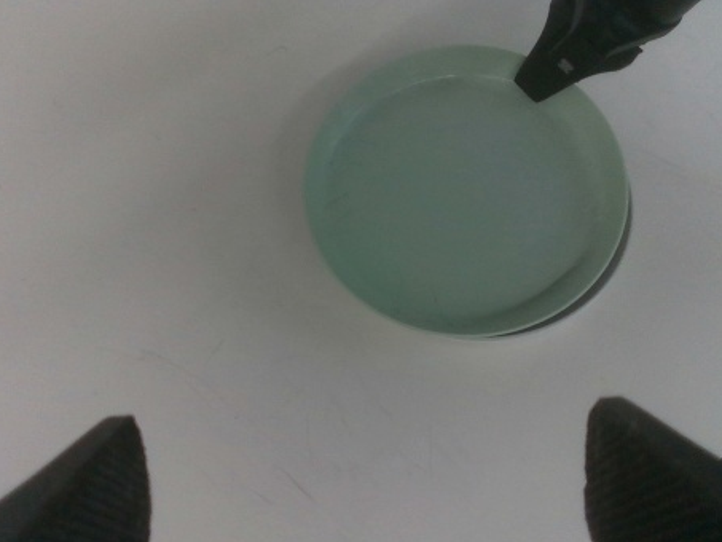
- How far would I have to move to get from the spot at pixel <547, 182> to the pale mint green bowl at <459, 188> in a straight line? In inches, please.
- 2 inches.
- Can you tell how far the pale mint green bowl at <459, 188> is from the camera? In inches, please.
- 18 inches.
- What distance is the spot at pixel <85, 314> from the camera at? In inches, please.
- 17 inches.
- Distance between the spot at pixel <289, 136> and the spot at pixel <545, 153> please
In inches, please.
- 7 inches.
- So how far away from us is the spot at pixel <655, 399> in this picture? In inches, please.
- 16 inches.
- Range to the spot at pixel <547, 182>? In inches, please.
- 18 inches.
